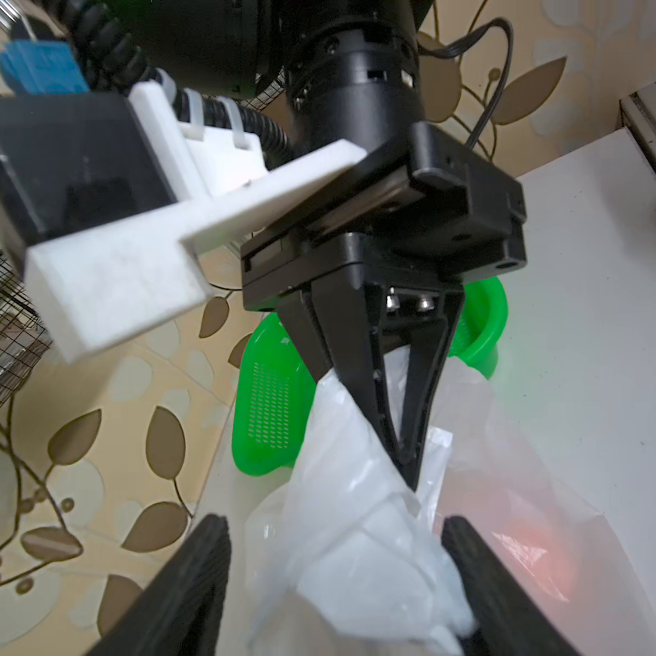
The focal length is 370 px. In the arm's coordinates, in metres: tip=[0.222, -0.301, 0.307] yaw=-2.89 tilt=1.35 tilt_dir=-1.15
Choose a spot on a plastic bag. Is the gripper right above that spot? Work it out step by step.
Plastic bag: at (595, 568)
Where the gripper would land: (336, 533)
Offset right in the image ≈ 0.028 m
Offset up in the image ≈ 0.052 m, after correcting for the viewing angle (in raw pixels, the point is below the landing spot)
Image right, in the arm's axes = (cos(yaw), sin(yaw)) = (cos(-2.89), sin(-2.89)) = (-0.969, -0.249)
Image up, in the arm's axes = (-sin(yaw), cos(yaw)) = (0.249, -0.969)
Move = offset right · image right + offset up · image up = 0.028 · (-0.969, -0.249) + 0.052 · (0.249, -0.969) = (-0.014, -0.057) m
Target = tip + move = (0.222, -0.301) + (-0.014, -0.057) = (0.208, -0.358) m
Length of the move = √((-0.014)² + (-0.057)²) = 0.059 m
Lined up (within 0.02 m)? 0.059 ≥ 0.02, so no
